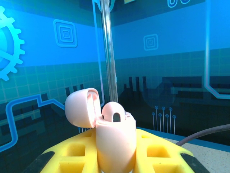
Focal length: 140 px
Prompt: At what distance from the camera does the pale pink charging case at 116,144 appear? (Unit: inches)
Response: 2.5

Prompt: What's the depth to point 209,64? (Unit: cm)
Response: 58.3

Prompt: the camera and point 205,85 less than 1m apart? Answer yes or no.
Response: yes

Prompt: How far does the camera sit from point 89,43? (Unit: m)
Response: 0.748

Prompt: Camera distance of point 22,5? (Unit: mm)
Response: 490

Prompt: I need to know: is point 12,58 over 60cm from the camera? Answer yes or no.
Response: no

